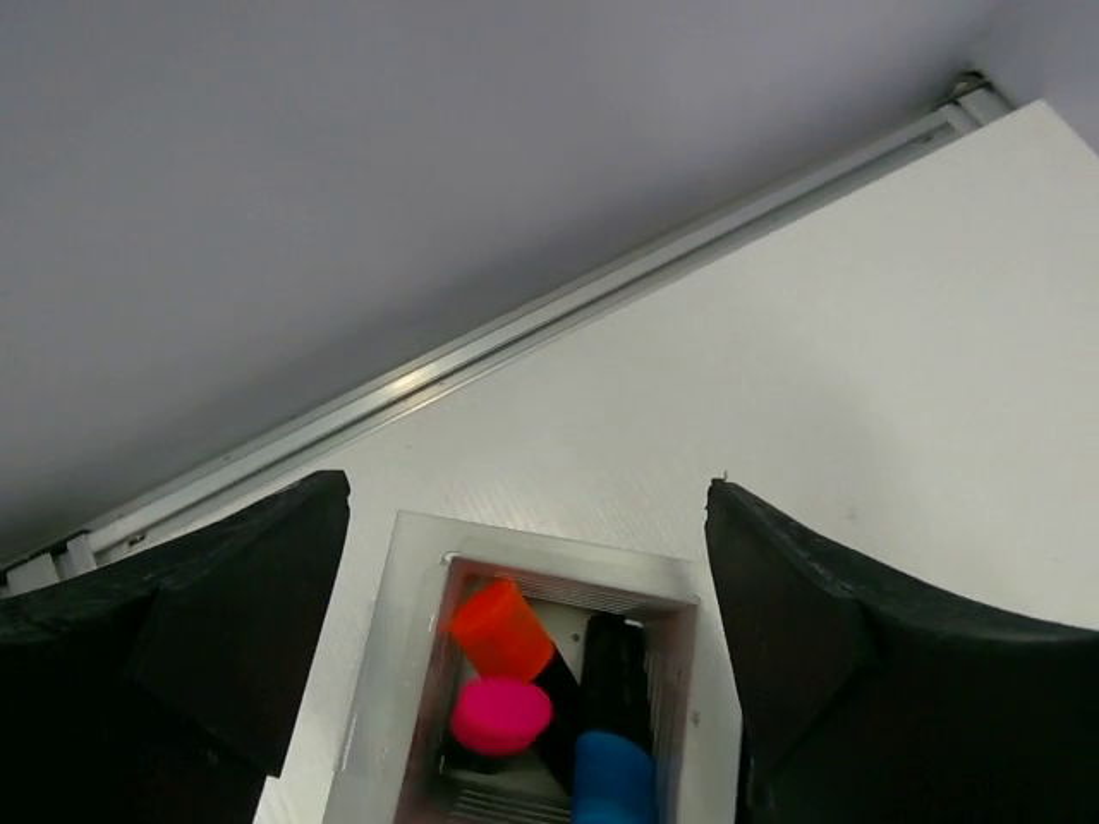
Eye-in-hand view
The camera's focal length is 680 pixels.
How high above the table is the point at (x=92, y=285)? ~117 mm
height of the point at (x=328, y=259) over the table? ~75 mm
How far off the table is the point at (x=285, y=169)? ~132 mm
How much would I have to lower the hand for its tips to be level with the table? ~181 mm
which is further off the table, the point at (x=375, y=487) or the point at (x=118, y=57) the point at (x=118, y=57)
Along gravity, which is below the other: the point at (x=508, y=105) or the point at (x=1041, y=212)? the point at (x=1041, y=212)
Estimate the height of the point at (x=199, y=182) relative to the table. ~141 mm
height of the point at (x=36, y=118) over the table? ~182 mm
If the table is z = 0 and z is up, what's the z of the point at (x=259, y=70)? ~171 mm
